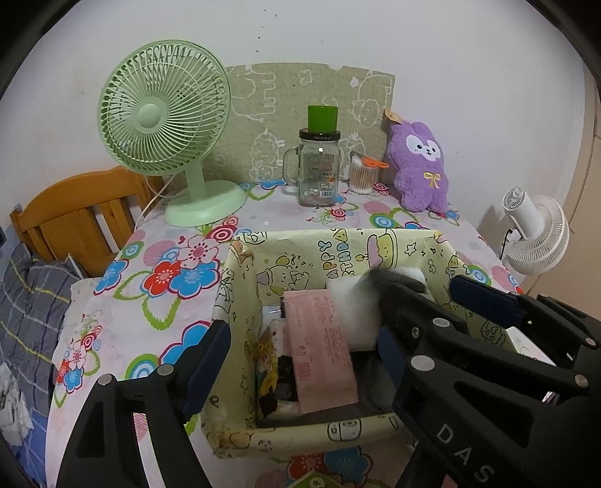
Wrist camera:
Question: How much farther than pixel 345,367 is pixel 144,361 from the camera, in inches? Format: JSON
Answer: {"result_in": 1.9}

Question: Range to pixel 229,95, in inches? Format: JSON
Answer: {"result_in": 9.3}

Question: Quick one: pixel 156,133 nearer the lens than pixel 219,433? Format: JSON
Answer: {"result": false}

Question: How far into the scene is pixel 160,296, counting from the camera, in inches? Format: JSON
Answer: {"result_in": 10.0}

